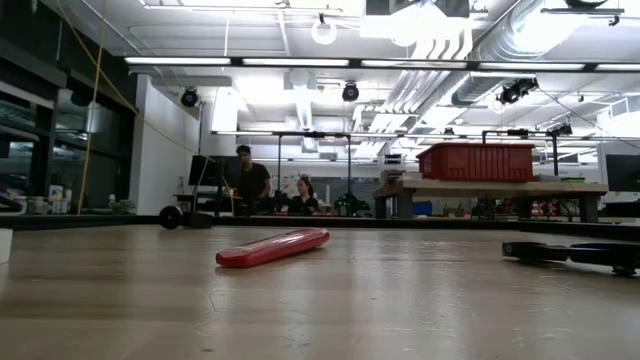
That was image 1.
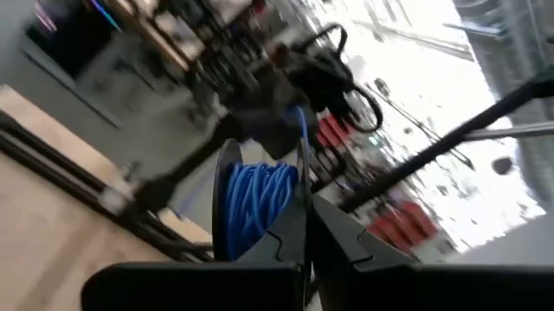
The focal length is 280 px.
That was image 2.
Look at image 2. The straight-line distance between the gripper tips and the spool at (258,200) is 0.019 m.
